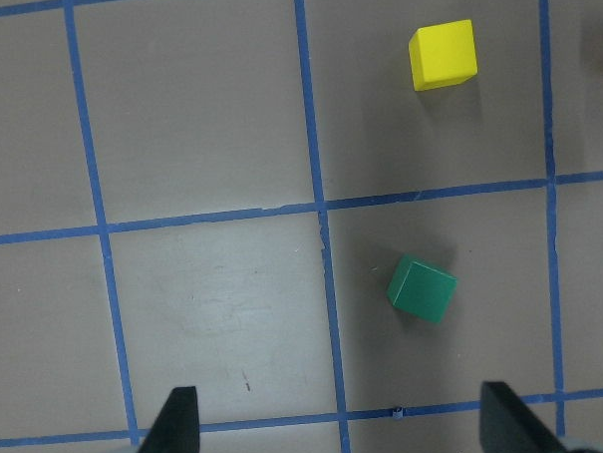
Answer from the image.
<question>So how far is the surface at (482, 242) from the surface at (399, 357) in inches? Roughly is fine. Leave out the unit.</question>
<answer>6</answer>
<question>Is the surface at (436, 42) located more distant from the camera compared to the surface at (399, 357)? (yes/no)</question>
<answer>no</answer>
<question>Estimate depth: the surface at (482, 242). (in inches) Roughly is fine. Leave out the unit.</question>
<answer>19</answer>
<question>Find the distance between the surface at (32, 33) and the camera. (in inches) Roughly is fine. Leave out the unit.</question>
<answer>19</answer>
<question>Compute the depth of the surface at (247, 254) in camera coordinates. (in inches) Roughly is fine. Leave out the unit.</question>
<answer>20</answer>
